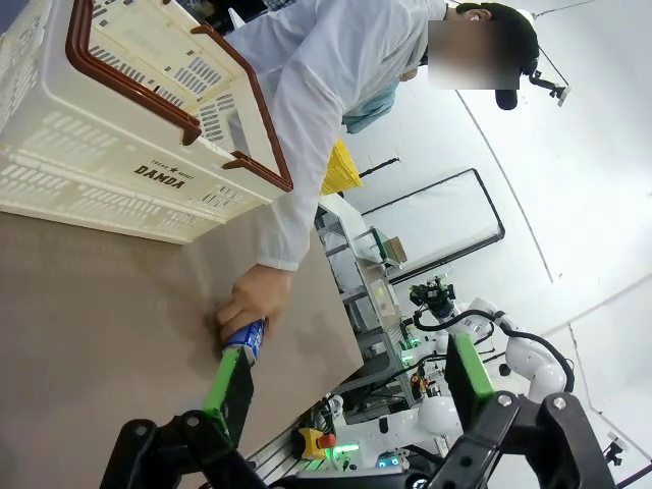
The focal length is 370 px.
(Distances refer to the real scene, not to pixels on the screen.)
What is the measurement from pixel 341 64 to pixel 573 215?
423.5 cm

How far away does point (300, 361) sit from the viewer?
798 millimetres

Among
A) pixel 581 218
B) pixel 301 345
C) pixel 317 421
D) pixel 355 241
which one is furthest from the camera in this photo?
pixel 581 218

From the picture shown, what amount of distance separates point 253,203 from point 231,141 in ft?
0.426

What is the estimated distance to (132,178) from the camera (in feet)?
1.105

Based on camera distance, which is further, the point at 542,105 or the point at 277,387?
the point at 542,105

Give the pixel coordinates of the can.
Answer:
[247,339]

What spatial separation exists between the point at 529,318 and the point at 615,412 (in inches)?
64.27

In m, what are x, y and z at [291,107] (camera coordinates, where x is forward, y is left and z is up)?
(0.643, 0.067, 0.263)

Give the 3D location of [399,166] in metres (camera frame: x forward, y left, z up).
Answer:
(4.554, -0.910, 1.068)

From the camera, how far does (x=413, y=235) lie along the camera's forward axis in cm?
440.2

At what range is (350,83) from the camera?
2.351 ft

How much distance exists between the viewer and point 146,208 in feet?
1.328

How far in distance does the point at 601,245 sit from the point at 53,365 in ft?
16.032

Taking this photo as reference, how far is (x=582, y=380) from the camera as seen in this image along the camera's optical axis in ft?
11.488

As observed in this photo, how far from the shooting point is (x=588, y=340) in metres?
3.546

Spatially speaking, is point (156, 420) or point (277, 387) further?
point (277, 387)

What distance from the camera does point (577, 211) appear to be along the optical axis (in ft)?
12.287
